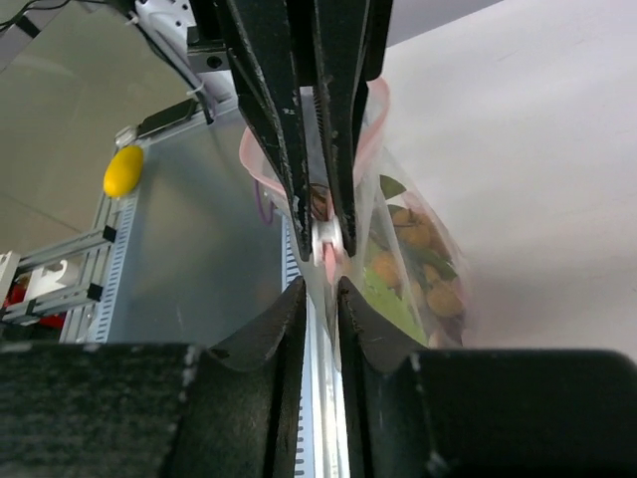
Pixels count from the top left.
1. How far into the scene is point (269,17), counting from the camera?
About 11.9 centimeters from the camera.
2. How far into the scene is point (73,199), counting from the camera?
About 113.1 centimeters from the camera.
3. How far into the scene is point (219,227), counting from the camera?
About 67.4 centimeters from the camera.
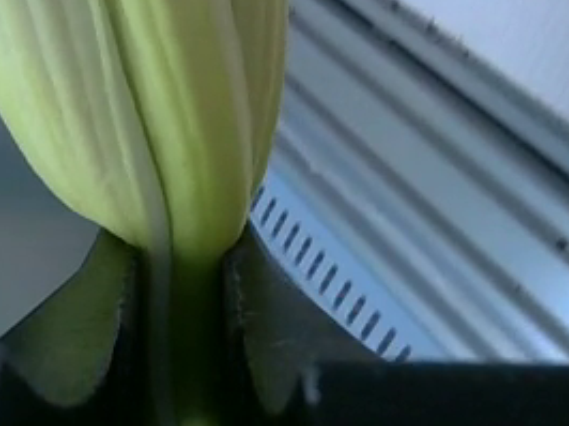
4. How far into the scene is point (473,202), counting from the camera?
About 39.6 centimeters from the camera.
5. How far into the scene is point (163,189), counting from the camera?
About 12.4 centimeters from the camera.
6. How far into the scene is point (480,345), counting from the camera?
About 40.2 centimeters from the camera.
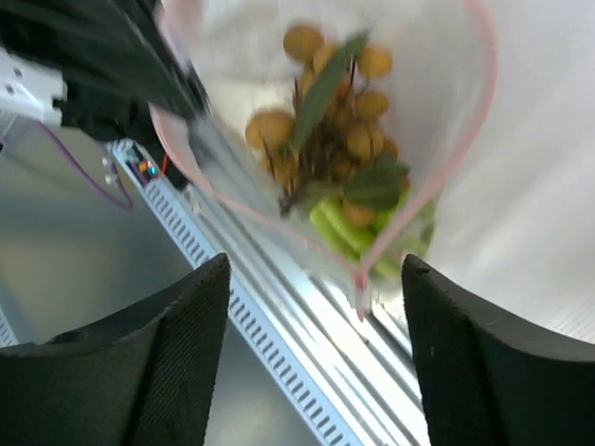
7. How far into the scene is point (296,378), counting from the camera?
About 47.2 centimeters from the camera.
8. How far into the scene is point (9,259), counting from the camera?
About 72.9 centimeters from the camera.
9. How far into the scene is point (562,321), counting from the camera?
About 36.1 centimeters from the camera.
